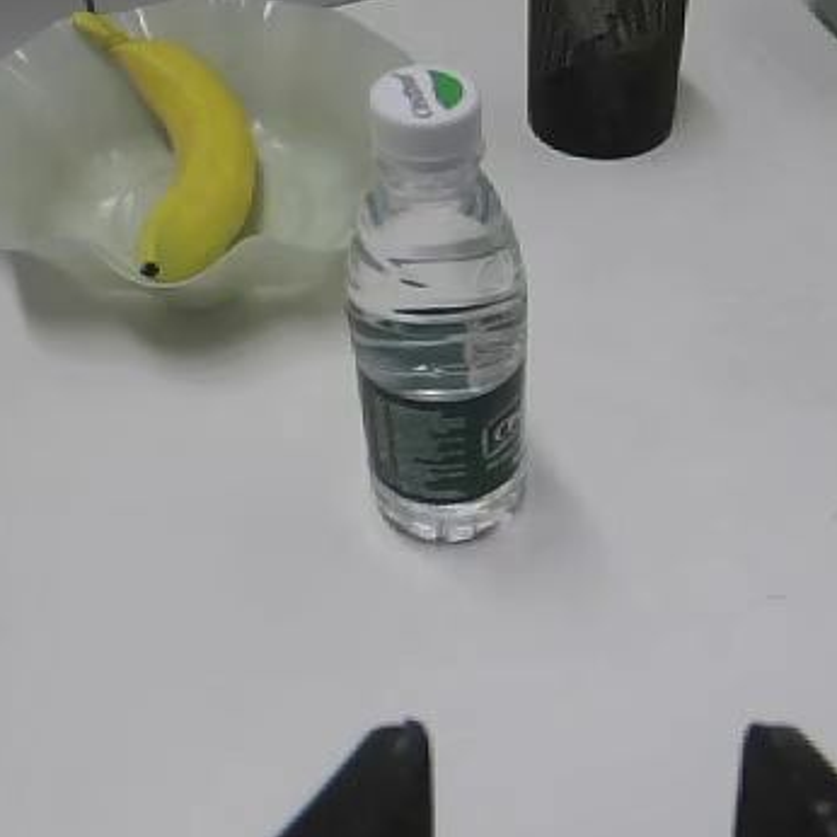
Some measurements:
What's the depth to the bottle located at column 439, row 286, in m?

0.357 m or so.

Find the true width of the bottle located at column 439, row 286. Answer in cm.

Maybe 5.5 cm.

